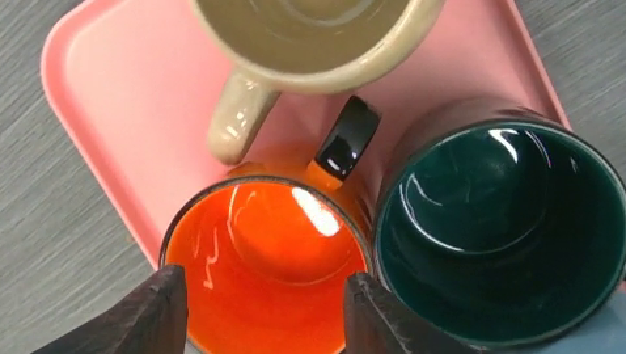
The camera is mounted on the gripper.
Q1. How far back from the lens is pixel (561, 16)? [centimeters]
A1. It's 26.4 cm away.

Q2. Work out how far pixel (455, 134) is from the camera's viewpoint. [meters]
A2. It's roughly 0.198 m from the lens.

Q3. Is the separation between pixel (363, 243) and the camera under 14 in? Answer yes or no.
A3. Yes

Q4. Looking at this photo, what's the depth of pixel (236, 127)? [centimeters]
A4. Roughly 21.8 cm.

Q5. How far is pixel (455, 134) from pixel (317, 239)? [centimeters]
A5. I'd say 11.8 cm.

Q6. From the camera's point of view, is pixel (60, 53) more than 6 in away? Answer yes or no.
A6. Yes

